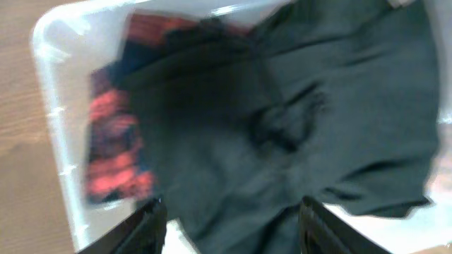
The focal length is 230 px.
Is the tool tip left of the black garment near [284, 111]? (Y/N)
Y.
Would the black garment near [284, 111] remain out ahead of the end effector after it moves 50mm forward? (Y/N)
Y.
